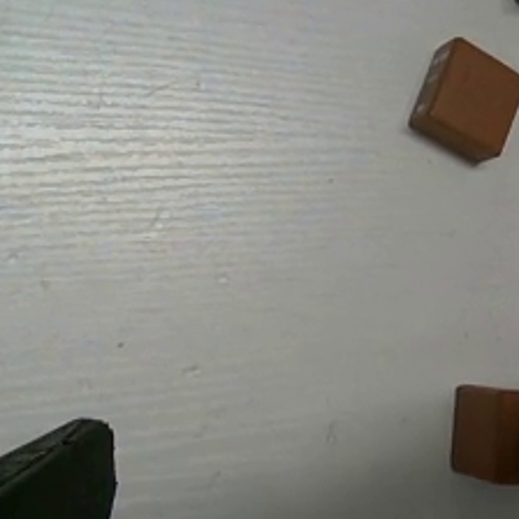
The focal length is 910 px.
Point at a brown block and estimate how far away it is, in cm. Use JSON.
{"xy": [469, 100], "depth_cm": 29.5}
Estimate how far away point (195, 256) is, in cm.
27.2
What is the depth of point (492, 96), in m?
0.30
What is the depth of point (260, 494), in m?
0.28
